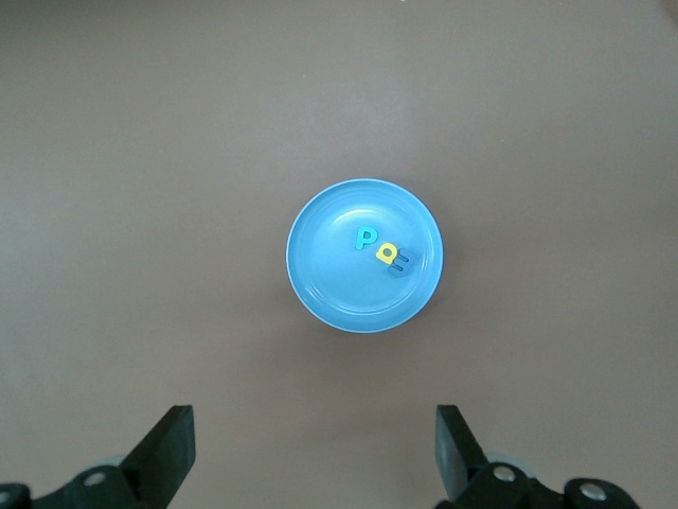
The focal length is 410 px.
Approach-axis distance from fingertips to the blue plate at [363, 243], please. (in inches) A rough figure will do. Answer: 15 in
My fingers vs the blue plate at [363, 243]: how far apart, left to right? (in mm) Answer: 38 mm right
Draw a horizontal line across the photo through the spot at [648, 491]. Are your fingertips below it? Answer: no
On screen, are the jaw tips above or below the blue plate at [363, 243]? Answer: below
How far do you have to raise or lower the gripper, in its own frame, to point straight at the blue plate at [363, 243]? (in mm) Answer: 50 mm up
